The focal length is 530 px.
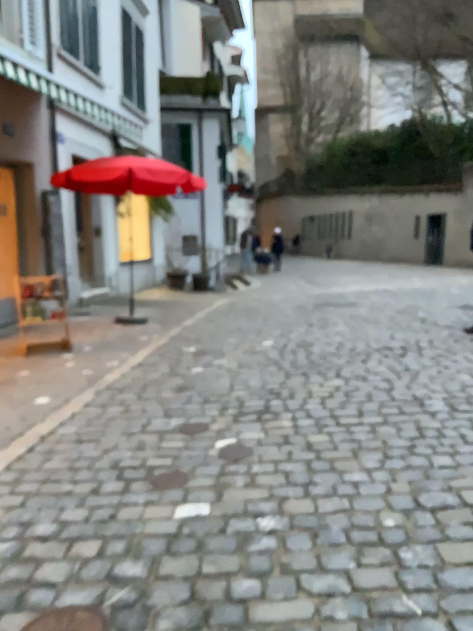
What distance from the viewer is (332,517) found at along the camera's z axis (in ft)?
7.49

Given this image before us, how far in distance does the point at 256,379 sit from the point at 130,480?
72.7 inches

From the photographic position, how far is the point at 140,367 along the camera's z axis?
4.84m

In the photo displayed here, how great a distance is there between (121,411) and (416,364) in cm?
251

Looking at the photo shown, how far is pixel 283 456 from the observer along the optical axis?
9.69 feet

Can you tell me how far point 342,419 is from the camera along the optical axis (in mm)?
3441

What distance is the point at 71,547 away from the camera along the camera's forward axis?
2174 mm

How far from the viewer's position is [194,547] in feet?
6.99

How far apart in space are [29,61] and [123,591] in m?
4.42

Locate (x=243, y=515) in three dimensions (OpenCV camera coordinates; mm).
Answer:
(37, 910, 2352)

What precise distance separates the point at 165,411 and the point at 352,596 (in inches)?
84.8

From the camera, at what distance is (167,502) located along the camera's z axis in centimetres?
249

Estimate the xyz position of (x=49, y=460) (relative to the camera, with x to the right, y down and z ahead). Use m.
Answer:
(-1.05, 0.86, 3.00)

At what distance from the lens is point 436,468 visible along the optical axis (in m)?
2.68

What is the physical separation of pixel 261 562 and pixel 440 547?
2.26 feet

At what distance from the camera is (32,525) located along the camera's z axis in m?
2.35

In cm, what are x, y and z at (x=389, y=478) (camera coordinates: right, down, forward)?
(75, 83, 261)
